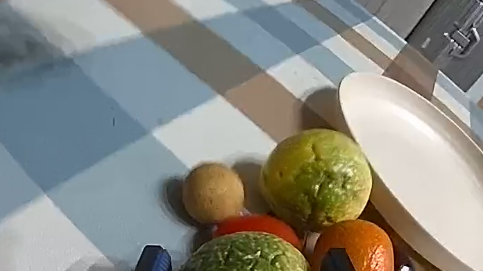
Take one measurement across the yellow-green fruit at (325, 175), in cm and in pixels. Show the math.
True size: about 4.7 cm
Opposite edges: (264, 199), (367, 160)
Size in pixels = sqrt((367 - 264)^2 + (199 - 160)^2) = 110 px
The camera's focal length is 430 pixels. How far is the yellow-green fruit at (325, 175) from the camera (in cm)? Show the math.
Depth = focal length * true size / size in pixels = 430 * 4.7 / 110 = 18.4 cm
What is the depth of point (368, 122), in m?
0.310
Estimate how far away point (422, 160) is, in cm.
31.5
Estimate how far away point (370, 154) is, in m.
0.282
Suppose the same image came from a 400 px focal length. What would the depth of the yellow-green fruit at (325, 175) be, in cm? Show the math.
Depth = focal length * true size / size in pixels = 400 * 4.7 / 110 = 17.1 cm
